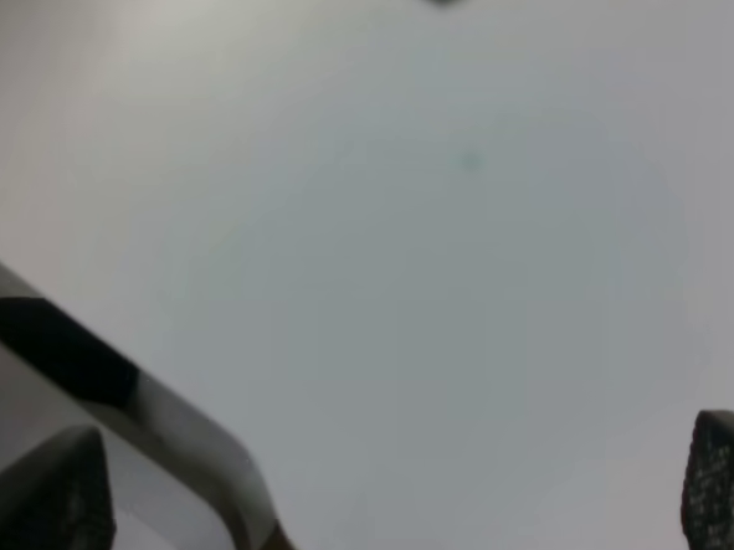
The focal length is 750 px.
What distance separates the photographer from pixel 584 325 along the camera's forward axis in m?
0.316

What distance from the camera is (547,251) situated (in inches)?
12.44

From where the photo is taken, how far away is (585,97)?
31.6 centimetres

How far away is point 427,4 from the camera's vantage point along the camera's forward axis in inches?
12.48

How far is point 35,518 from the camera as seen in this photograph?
88 mm

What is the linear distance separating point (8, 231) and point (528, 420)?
233 mm

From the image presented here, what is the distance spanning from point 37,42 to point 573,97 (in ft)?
0.739

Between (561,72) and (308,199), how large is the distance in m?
0.118

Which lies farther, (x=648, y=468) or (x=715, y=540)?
(x=648, y=468)

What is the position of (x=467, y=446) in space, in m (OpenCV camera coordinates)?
(0.042, 0.072, 0.317)

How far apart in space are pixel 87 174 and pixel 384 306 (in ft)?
0.450

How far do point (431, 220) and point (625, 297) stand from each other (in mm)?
86

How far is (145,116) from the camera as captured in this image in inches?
12.66

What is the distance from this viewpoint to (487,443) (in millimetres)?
317

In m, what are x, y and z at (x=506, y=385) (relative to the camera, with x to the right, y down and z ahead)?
(0.058, 0.046, 0.317)

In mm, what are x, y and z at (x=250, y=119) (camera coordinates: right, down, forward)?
(-49, -65, 320)

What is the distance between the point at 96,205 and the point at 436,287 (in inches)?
5.82

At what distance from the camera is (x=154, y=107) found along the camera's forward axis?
1.055 ft

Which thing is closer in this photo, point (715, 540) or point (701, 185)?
point (715, 540)

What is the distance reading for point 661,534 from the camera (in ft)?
1.036

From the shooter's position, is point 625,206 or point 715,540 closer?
point 715,540
